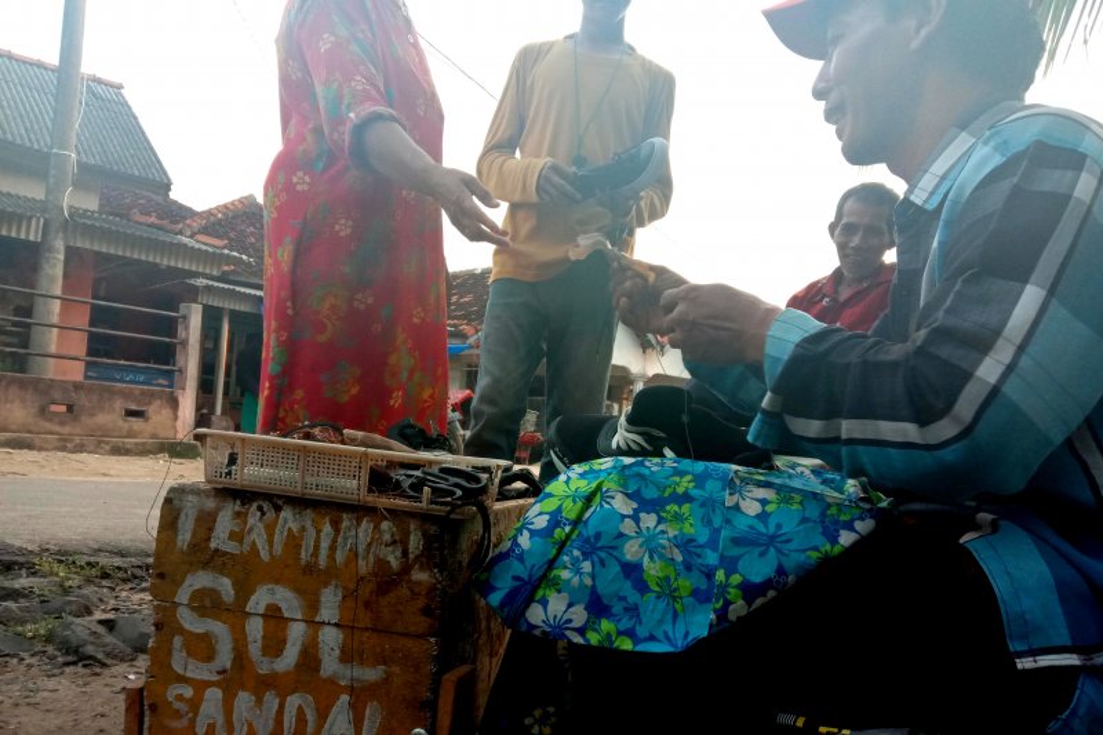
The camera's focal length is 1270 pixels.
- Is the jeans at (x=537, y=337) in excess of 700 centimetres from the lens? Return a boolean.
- False
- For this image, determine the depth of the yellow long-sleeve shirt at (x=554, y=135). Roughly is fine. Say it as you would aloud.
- Two hundred ninety-eight centimetres.
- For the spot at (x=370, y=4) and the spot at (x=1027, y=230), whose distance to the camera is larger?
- The spot at (x=370, y=4).
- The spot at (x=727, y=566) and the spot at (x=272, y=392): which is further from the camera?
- The spot at (x=272, y=392).
